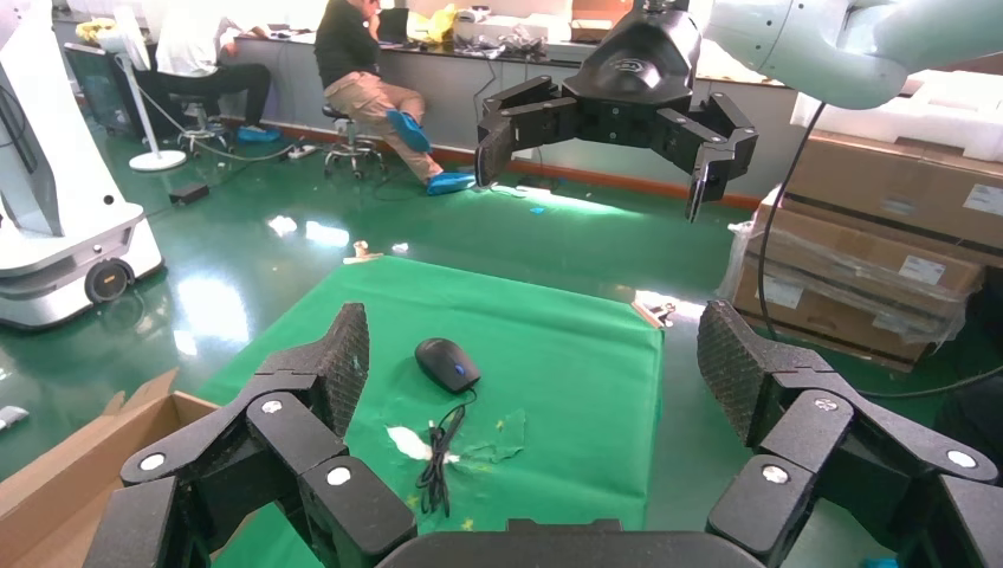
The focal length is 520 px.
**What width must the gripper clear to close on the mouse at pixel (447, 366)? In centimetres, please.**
About 6.2 cm.

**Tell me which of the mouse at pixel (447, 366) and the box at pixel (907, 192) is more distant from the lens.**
My answer is the box.

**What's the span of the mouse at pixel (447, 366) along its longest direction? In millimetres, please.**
Probably 103 mm.

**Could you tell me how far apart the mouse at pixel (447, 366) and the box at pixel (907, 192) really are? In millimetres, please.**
Around 969 mm, point to point.

